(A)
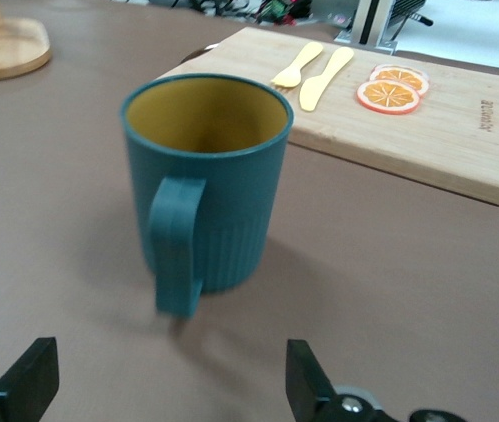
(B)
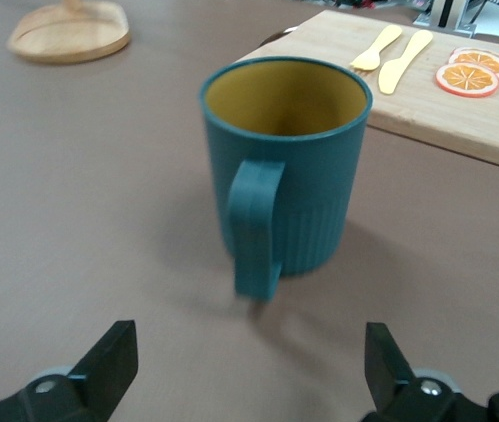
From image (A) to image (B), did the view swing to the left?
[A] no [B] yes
[B]

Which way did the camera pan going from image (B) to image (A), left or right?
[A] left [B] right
[B]

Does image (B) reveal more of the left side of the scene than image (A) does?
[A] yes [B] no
[A]

